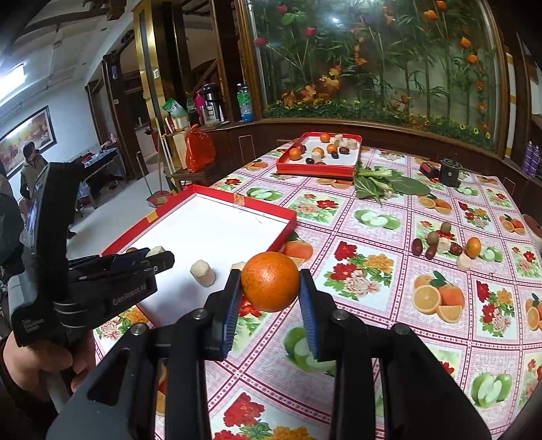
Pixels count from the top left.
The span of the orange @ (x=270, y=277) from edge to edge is 3.1cm.
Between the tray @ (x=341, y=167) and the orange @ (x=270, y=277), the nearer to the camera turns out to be the orange.
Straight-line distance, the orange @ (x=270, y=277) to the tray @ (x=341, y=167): 40.6cm.
